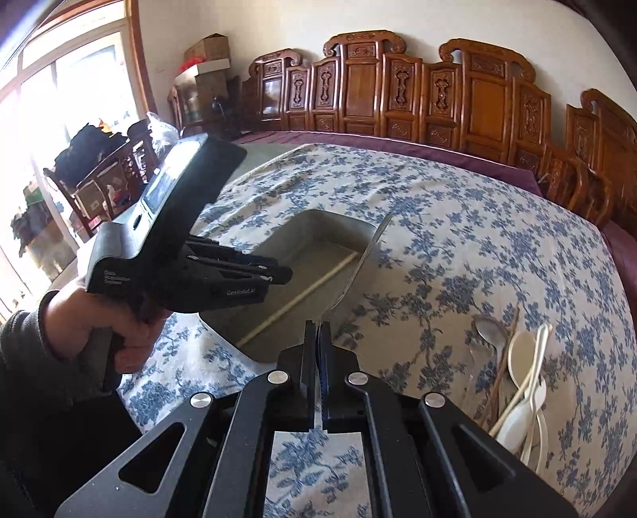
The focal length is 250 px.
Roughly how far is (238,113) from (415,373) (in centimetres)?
214.3

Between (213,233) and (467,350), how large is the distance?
43.2cm

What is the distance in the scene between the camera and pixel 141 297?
0.374ft

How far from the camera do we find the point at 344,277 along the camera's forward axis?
30.5cm

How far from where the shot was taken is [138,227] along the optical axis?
11.5 centimetres

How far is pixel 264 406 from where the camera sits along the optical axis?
0.064 m

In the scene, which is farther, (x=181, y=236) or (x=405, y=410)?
(x=181, y=236)

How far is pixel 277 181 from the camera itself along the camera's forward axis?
55.4 centimetres

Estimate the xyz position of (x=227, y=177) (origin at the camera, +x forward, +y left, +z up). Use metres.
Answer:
(0.129, 0.052, 0.053)

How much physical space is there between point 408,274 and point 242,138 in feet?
5.612

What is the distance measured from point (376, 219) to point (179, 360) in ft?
1.159

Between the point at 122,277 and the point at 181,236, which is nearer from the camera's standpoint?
the point at 122,277

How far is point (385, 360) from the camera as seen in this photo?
22.3 cm

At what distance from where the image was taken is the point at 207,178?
0.394 feet

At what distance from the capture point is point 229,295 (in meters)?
0.144

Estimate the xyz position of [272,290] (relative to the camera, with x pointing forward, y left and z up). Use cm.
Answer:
(30.4, 5.7, -2.7)

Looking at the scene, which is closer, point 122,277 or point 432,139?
point 122,277
